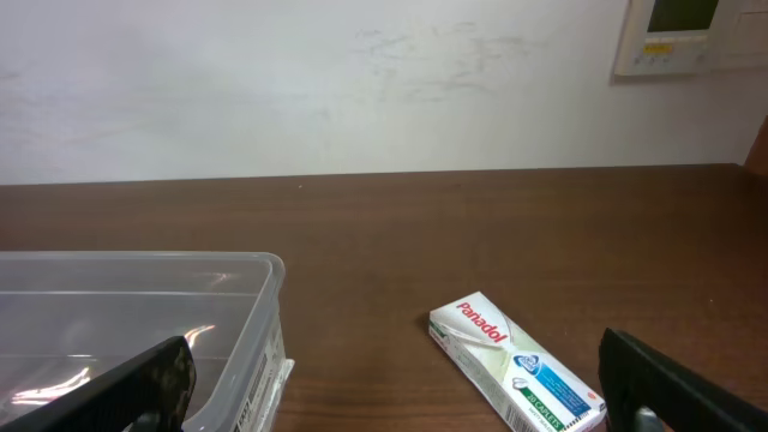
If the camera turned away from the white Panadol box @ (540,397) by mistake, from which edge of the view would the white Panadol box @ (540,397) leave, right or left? Right.
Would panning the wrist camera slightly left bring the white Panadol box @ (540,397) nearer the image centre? No.
